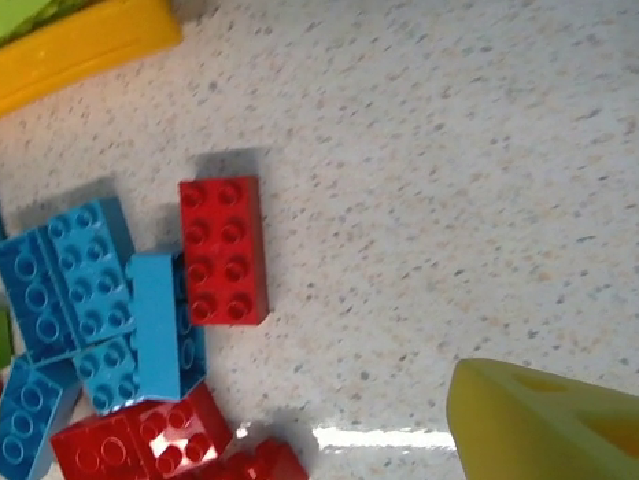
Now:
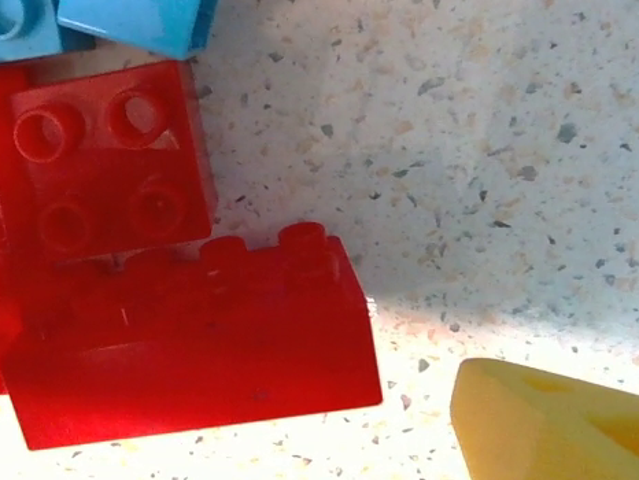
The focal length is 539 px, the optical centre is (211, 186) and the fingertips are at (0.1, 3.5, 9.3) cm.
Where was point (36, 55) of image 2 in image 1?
[141, 401]
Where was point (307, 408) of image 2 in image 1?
out of view
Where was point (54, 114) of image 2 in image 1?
[150, 423]
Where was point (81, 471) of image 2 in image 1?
out of view
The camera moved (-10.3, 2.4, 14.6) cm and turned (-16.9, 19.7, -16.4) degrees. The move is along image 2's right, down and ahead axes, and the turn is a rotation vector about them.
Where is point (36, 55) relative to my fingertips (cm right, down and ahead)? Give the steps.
Match in image 1: (141, 401)
Lens distortion: small
Without the rotation = (141, 401) rotated by (16.9, -19.7, 16.4) degrees = (-93, 191)
Parallax in y = 191 - 55 = 136 px
Pixels from centre = 191 - 186 = 5 px
Depth = (focal length × move down - pixels from centre × move ahead) / parallax = (539 × 2.4 - 5 × 14.6) / 136 = (1293.6 - 73) / 136 = 1220.6 / 136 = 9.0 cm
Right of the camera = (x - centre x) × depth / focal length = (36 - 211) × 9.0 / 539 = -2.9 cm
Down from the camera = (y - centre y) × depth / focal length = (55 - 186) × 9.0 / 539 = -2.2 cm
Offset = (right, down, depth) - fingertips = (-2.9, -2.2, 9.0) - (0.1, 3.5, 9.3) = (-3.0, -5.7, -0.3) cm
Would the fingertips close on that exact spot? no
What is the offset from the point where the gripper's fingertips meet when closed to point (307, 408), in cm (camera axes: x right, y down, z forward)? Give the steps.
Match in image 1: out of view, so can't triangulate
Estimated depth ≈ 9.0 cm
Right of the camera = (x - centre x) × depth / focal length = (307 - 211) × 9.0 / 539 = 1.6 cm
Down from the camera = (y - centre y) × depth / focal length = (408 - 186) × 9.0 / 539 = 3.7 cm
Offset = (right, down, depth) - fingertips = (1.6, 3.7, 9.0) - (0.1, 3.5, 9.3) = (1.5, 0.2, -0.3) cm
Would the fingertips close on that exact spot? yes
